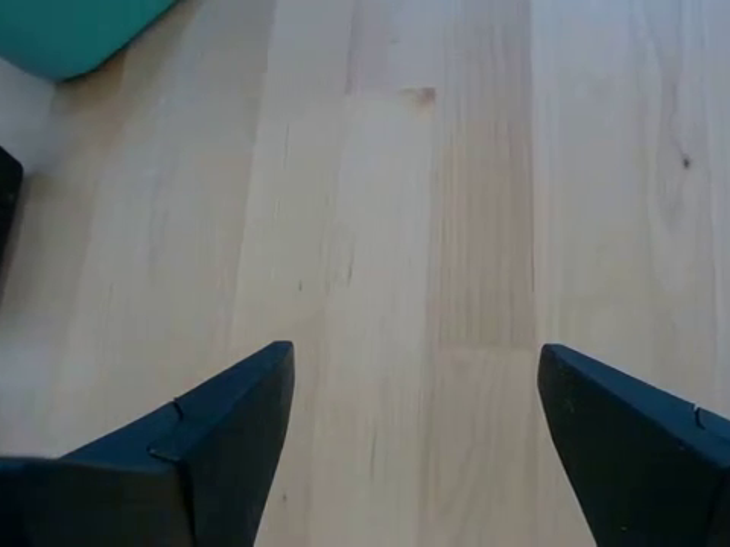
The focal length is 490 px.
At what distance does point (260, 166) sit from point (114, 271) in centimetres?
9.6

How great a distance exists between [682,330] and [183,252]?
233 mm

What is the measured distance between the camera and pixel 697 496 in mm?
60

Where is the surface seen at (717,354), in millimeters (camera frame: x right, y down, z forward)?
(140, 32, 193)

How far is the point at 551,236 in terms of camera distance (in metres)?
0.218

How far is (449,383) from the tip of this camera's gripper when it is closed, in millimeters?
108

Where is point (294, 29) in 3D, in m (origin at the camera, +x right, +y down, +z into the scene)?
(-0.040, -0.138, 0.278)

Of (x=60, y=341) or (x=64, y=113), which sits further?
(x=64, y=113)

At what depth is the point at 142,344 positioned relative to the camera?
247mm

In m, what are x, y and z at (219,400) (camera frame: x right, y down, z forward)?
(-0.022, 0.019, 0.075)

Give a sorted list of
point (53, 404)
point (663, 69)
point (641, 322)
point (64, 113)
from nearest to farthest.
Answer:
point (641, 322) → point (663, 69) → point (53, 404) → point (64, 113)

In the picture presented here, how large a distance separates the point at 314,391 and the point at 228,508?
0.499ft

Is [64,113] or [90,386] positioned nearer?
[90,386]

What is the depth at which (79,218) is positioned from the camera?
0.905 ft

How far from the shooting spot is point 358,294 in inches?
9.06

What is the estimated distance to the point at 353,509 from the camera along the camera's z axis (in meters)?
0.206

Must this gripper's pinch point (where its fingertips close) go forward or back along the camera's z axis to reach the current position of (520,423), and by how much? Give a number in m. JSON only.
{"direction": "forward", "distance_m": 0.092}

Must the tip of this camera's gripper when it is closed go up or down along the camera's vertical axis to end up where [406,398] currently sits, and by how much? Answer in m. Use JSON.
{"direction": "down", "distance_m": 0.034}

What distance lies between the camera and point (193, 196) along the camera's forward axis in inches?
10.37

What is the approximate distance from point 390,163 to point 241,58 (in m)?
0.114

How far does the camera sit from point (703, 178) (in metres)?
0.212

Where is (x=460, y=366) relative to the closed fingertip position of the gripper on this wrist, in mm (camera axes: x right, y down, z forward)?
(30, 20, 103)

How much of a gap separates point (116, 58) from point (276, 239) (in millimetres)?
167

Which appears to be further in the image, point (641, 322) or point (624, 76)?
point (624, 76)

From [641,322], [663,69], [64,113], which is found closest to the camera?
[641,322]

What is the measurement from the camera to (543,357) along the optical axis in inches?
4.12

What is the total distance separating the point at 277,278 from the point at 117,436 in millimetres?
178
